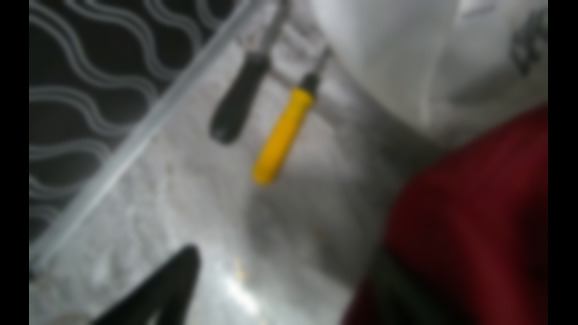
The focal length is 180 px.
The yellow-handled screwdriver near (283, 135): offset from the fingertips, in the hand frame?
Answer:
Left 0.1 centimeters, up 3.7 centimeters, forward 6.8 centimeters.
